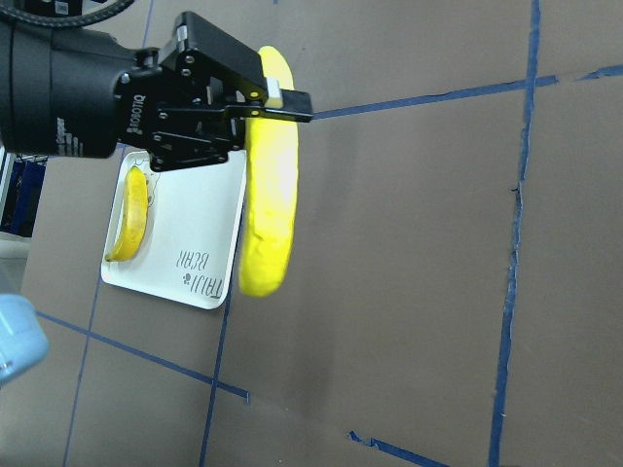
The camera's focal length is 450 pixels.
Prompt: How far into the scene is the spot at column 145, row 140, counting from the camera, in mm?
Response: 277 mm from the camera.

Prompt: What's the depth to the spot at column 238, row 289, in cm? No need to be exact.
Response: About 67 cm from the camera.

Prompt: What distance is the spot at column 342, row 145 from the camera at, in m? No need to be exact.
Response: I'd estimate 0.60 m.

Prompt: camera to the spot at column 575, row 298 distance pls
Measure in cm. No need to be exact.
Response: That's 40 cm.

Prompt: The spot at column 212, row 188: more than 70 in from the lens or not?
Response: No

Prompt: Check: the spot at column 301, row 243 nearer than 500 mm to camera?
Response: No

